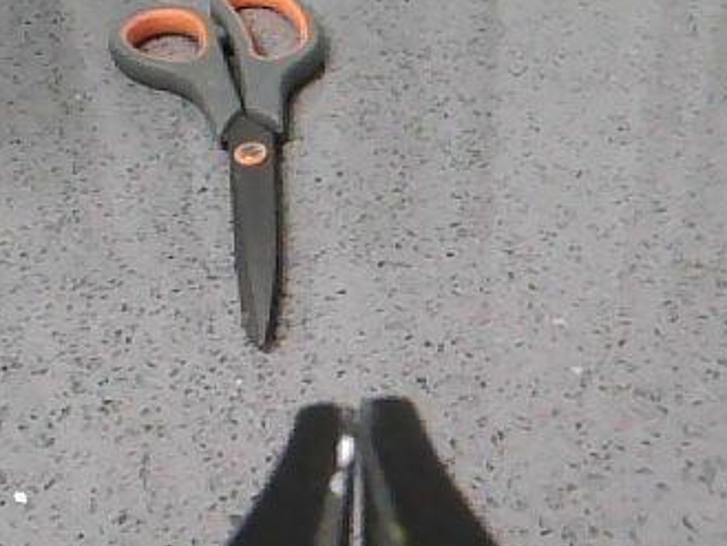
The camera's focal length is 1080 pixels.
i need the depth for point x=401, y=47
41.3 centimetres
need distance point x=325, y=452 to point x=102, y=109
31.1 centimetres
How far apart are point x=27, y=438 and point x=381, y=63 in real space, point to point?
19.8 centimetres
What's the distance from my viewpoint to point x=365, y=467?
9.8 centimetres
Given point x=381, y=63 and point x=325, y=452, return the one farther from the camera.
point x=381, y=63
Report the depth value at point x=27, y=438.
27.8 centimetres
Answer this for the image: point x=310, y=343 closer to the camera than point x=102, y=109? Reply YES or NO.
YES
